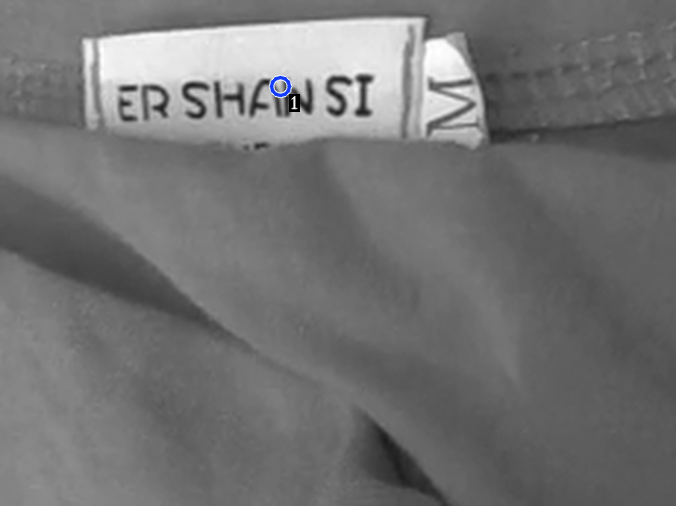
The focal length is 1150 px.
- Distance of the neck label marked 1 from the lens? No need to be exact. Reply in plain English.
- In this image, the depth of the neck label marked 1 is roughly 10 centimetres.
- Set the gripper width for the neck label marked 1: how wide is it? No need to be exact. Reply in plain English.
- Measured across, the neck label marked 1 comes to 1 centimetre.
